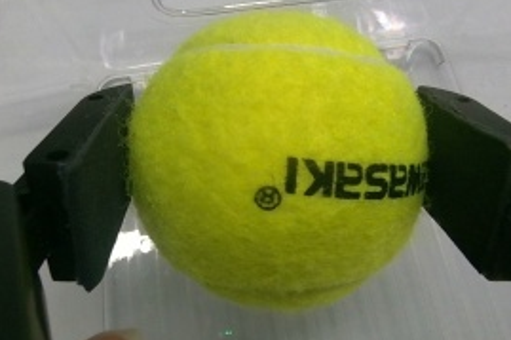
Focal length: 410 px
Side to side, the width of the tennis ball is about 7 cm.
